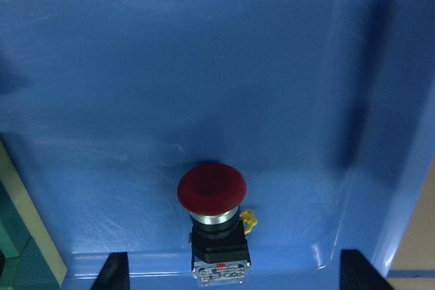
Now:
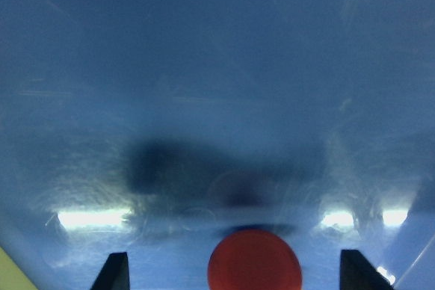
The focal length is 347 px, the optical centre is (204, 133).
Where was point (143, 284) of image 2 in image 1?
[132, 225]
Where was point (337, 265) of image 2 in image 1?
[284, 202]
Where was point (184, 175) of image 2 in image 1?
[158, 113]
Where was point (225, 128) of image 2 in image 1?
[183, 73]
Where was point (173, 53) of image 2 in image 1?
[146, 18]
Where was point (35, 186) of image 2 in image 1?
[54, 125]
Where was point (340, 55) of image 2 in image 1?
[249, 17]
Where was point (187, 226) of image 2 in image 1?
[164, 161]
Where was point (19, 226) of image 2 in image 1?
[39, 164]
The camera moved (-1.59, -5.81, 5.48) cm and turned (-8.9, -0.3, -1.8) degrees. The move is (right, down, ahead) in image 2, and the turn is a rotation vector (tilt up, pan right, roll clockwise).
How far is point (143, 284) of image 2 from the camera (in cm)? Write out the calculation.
Same point in image 1: (132, 225)
Lens distortion: small
Corrected for the turn = (132, 225) rotated by (8.9, 0.3, 1.8) degrees = (134, 167)
Parallax in y = 167 − 284 = -117 px
Pixels from centre = 167 − 133 = 34 px
Depth = (focal length × move down − pixels from centre × move ahead) / parallax = (347 × (-5.81) − 34 × 5.48) / (-117) = (-2016.07 − 186.32) / (-117) = -2202.39 / (-117) = 18.8 cm
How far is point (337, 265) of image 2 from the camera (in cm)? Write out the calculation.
Same point in image 1: (284, 202)
Lens distortion: small
Corrected for the turn = (284, 202) rotated by (8.9, 0.3, 1.8) degrees = (283, 150)
Parallax in y = 150 − 265 = -115 px
Pixels from centre = 150 − 133 = 17 px
Depth = (focal length × move down − pixels from centre × move ahead) / parallax = (347 × (-5.81) − 17 × 5.48) / (-115) = (-2016.07 − 93.16) / (-115) = -2109.23 / (-115) = 18.3 cm
